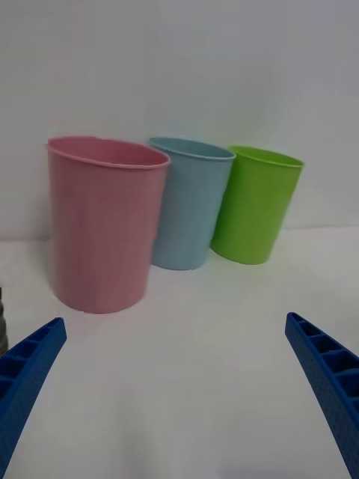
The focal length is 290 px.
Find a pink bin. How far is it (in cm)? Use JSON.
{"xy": [106, 210], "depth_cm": 35.2}
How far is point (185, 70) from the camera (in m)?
0.547
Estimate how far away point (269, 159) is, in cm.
66.2
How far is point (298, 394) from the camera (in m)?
0.351
